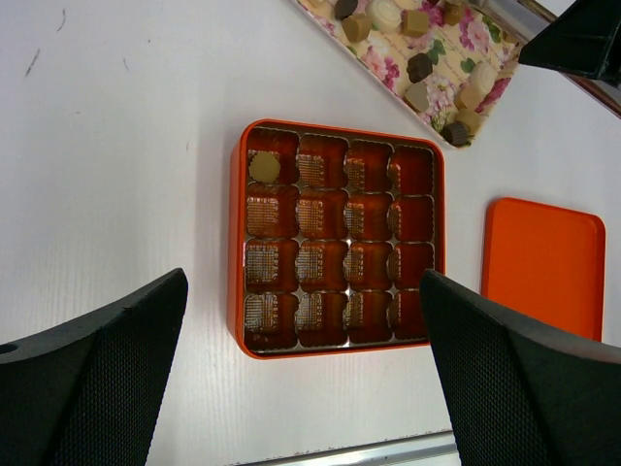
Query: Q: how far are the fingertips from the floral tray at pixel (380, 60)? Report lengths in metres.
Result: 0.313m
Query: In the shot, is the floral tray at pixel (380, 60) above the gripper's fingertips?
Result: yes
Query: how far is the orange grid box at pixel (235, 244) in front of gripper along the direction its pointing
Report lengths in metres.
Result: 0.097m
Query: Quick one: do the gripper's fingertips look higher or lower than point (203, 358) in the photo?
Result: higher
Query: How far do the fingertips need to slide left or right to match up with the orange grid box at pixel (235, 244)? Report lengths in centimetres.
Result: left: 5.3cm
